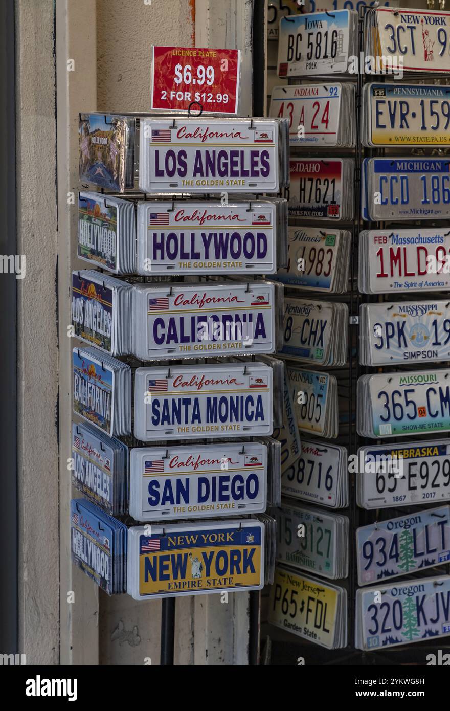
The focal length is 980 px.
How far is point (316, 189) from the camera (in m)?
3.418
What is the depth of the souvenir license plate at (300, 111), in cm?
337.1
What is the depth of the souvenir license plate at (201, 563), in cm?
283.6
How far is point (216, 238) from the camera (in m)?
2.730
